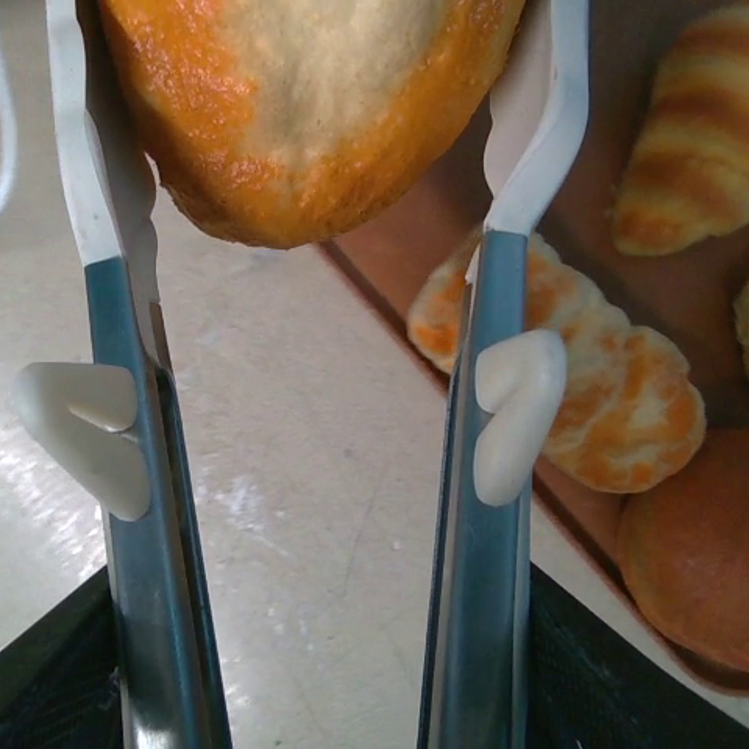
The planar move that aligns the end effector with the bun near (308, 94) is 0.002 metres left and 0.067 metres up.
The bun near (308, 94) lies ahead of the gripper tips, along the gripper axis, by 0.039 metres.
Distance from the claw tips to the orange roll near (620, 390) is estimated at 0.158 metres.
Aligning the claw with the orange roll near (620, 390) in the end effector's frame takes 0.105 metres right and 0.030 metres down.
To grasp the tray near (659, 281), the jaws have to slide right.
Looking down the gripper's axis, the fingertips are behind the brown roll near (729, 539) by 0.091 metres.
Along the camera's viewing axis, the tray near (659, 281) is 0.254 metres out.
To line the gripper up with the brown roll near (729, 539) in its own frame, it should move 0.143 metres right and 0.076 metres down.
